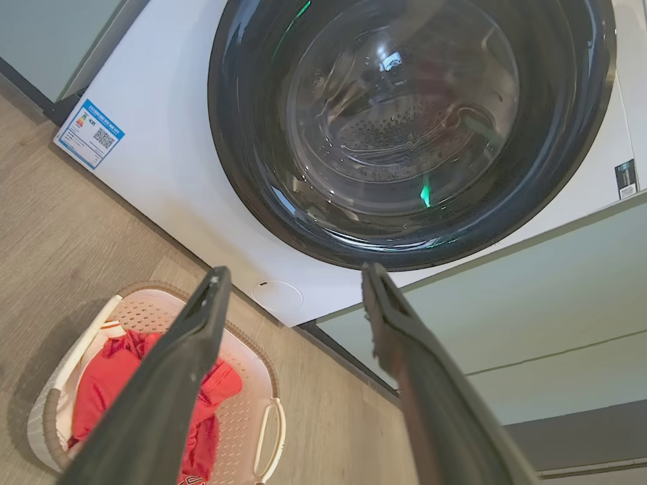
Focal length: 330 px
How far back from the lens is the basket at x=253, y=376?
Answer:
52.6 cm
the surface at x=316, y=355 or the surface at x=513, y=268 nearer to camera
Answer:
The surface at x=513, y=268
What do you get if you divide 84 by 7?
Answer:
84 divided by 7 is 12.
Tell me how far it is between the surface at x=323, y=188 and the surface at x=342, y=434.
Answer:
67.9 cm
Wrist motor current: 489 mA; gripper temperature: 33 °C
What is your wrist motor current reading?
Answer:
489 mA
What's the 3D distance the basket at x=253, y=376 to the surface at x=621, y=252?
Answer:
66.6 cm
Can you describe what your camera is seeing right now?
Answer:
I see my two gripper fingers in front of a white front-loading washing machine with a dark round door, with a pink basket holding red clothing on a wood-look floor beside it.
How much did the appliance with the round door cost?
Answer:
I can't tell its price from the photo.
